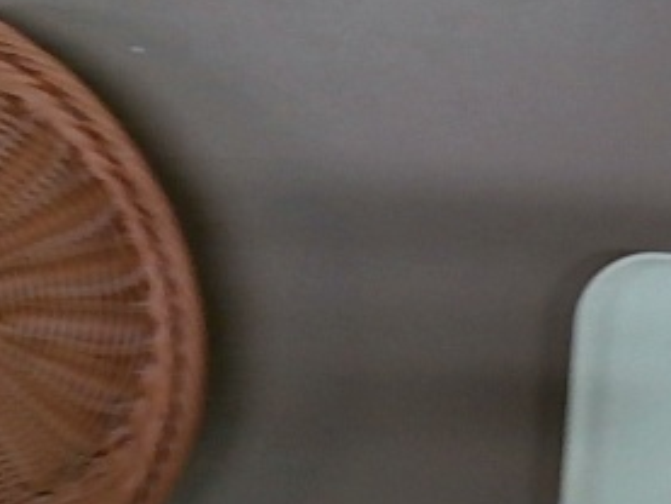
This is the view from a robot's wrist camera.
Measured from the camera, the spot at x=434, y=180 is 43.7 centimeters away.
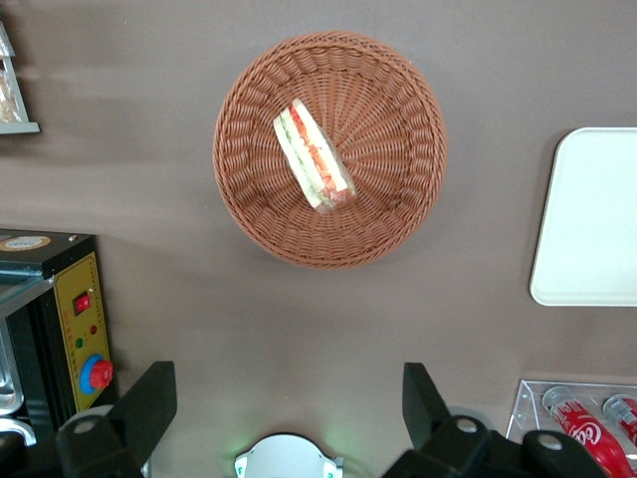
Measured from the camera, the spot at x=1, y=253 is 49.8 centimeters away.
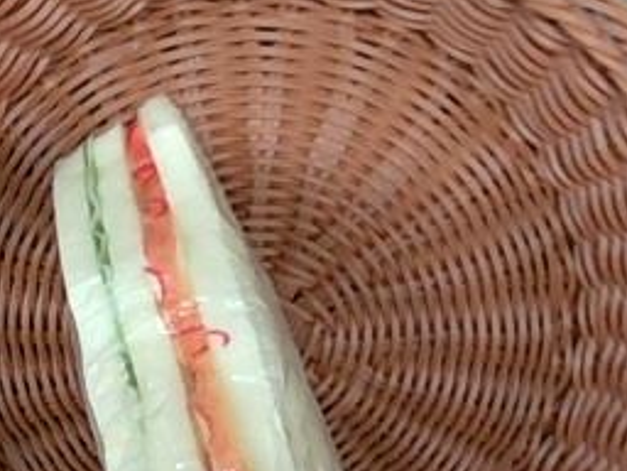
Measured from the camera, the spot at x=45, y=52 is 30.8 centimeters away.
